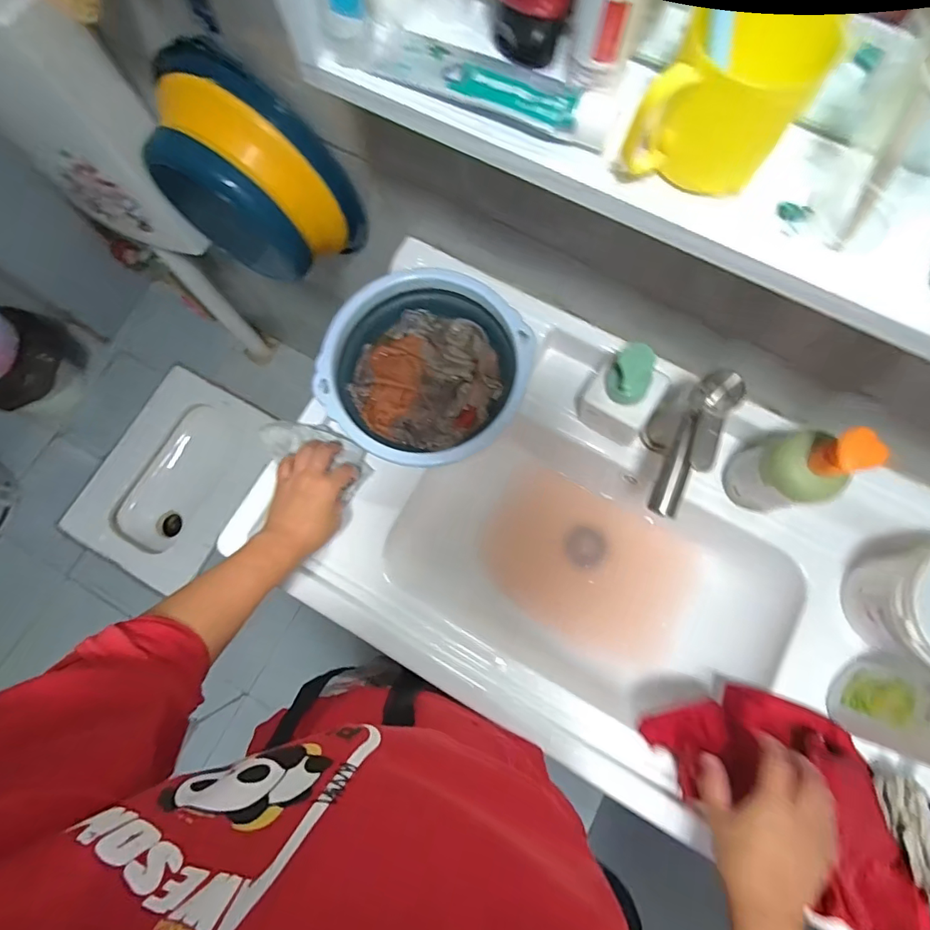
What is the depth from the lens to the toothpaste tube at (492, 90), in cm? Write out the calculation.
Edge pixels: (377, 53), (611, 129)
Physical span parallel to the image plane ≈ 15.0 cm
Span in the image = √((611 - 377)² + (129 - 53)²) = 246 px
Focal length ≈ 490 px
Depth = focal length · physical span / span in the image = 490 · 15.0 / 246 = 29.9 cm
